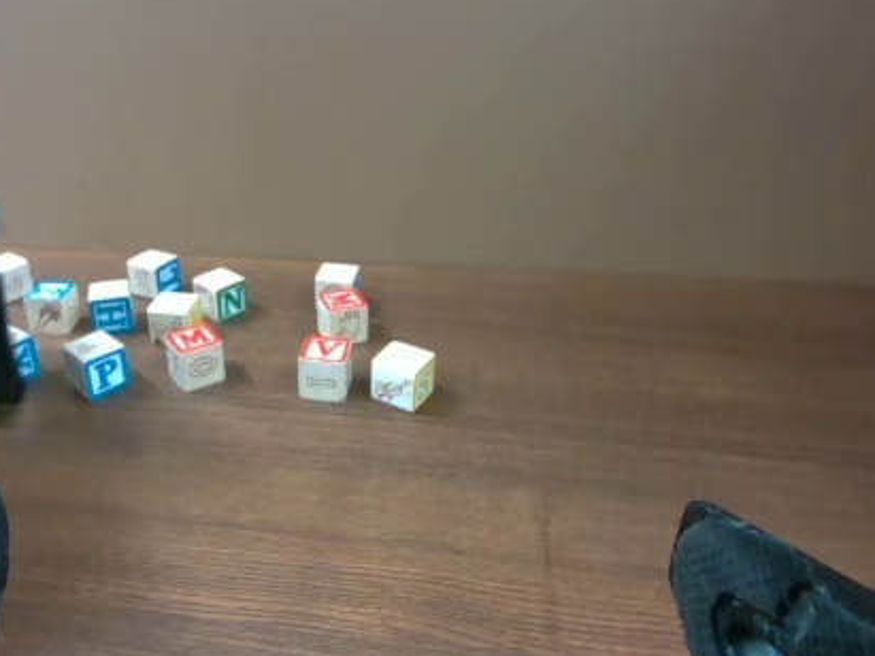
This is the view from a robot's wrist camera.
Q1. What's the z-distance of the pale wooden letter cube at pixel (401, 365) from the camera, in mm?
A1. 426 millimeters

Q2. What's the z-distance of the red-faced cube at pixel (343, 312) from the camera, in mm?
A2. 492 millimeters

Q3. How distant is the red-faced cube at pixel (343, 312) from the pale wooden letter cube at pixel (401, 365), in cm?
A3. 8.0 centimeters

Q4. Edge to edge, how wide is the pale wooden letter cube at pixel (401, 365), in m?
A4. 0.042 meters

